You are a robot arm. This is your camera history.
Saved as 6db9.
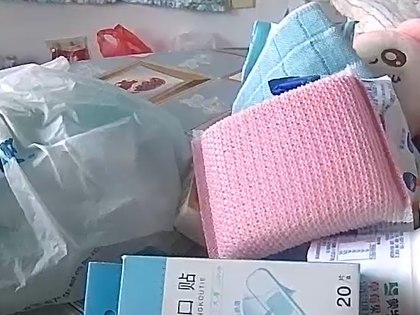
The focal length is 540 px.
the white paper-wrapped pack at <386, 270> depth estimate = 258 mm
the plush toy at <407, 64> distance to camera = 392 mm
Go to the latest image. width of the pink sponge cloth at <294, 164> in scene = 117 mm
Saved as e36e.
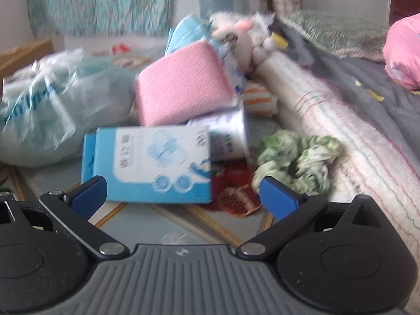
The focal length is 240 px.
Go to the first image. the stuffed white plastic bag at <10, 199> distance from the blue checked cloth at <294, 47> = 226 mm
